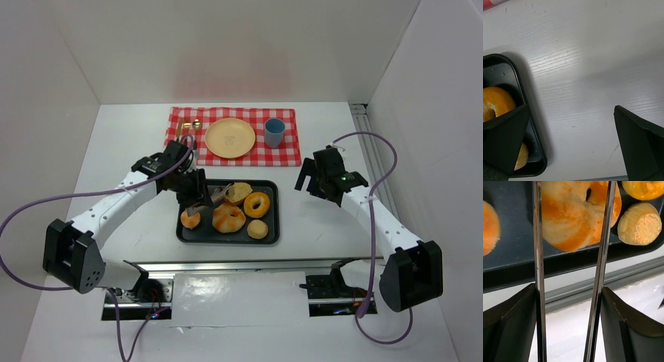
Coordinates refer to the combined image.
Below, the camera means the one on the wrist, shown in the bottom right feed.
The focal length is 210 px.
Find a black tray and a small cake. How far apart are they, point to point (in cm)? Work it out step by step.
Black tray: pixel (492, 276), depth ≈ 25.6 cm
Small cake: pixel (639, 223), depth ≈ 27.9 cm
Gap in the image plane ≈ 20.0 cm
Depth gap = 27.9 - 25.6 = 2.3 cm
Total distance = sqrt(gap in the image plane^2 + depth gap^2) = sqrt(20.0^2 + 2.3^2) = 20.1 cm
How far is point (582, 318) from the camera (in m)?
0.398
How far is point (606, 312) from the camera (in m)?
0.111
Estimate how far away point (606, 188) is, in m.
0.245
